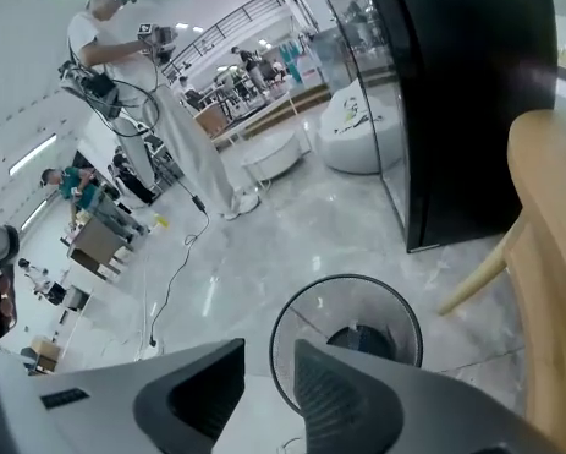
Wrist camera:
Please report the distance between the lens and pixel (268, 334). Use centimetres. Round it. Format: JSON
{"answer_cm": 55}
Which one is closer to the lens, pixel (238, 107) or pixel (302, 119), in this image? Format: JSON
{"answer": "pixel (302, 119)"}
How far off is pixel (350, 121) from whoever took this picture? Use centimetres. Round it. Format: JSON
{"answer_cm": 102}
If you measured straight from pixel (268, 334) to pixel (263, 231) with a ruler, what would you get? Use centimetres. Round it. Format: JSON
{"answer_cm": 52}
